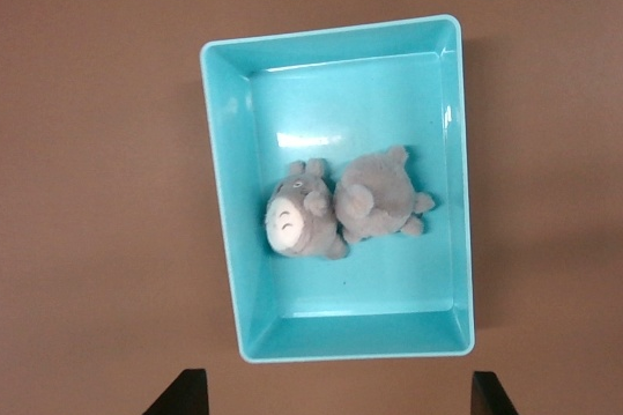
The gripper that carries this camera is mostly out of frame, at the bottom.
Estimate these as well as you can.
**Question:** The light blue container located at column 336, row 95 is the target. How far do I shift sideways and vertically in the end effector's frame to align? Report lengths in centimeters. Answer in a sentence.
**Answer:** To center the light blue container located at column 336, row 95 on the tool axis, the gripper moves 2.5 centimeters left and 18.2 centimeters up.

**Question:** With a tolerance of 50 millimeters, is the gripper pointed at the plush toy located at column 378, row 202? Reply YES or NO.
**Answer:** NO.

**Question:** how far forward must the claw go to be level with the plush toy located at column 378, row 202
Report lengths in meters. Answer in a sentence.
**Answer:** Looking down the gripper's axis, the fingertips are behind the plush toy located at column 378, row 202 by 0.287 meters.

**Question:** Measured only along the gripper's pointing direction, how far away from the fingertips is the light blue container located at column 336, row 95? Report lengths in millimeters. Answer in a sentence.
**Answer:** Along the gripper's pointing direction, the light blue container located at column 336, row 95 lies ahead of the fingertips by 364 millimeters.

